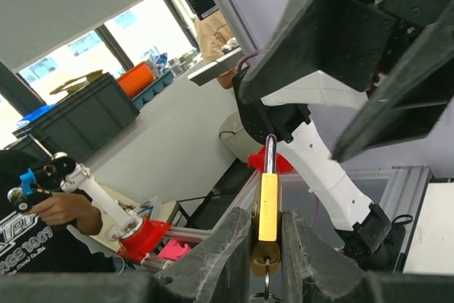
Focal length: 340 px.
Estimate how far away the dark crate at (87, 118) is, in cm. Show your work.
True size: about 56.5 cm
Opposite edges: (46, 148), (125, 94)
Apparent size = sqrt((125 - 46)^2 + (148 - 94)^2) = 96 px
Depth = focal length * true size / apparent size = 340 * 56.5 / 96 = 200.1 cm
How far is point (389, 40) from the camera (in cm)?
20.5
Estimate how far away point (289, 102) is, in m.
0.457
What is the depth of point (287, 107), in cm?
50.3
